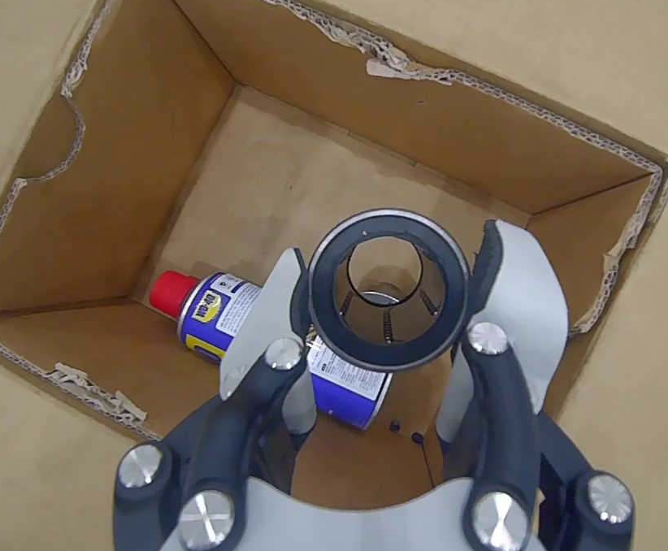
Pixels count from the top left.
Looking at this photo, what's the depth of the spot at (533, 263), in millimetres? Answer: Maybe 92mm.
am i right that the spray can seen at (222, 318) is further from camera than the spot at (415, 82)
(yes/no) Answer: Yes.
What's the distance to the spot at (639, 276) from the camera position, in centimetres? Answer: 16.9cm, roughly.
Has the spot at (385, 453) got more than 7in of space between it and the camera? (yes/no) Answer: Yes.
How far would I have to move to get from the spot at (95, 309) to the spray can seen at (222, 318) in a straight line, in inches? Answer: 4.0in or so.
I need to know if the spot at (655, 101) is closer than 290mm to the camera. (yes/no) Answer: Yes.
